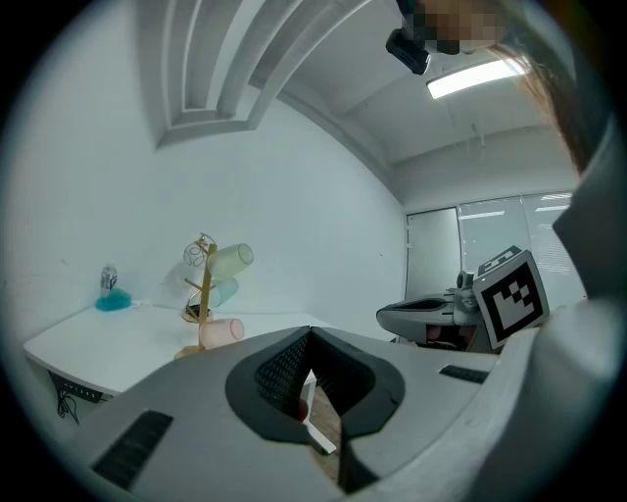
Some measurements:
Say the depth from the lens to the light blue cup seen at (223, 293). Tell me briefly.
Around 0.36 m.
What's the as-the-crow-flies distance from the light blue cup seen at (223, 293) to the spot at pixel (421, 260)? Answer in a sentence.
It's about 2.77 m.
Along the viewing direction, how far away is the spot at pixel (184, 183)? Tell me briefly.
Somewhere near 0.61 m.
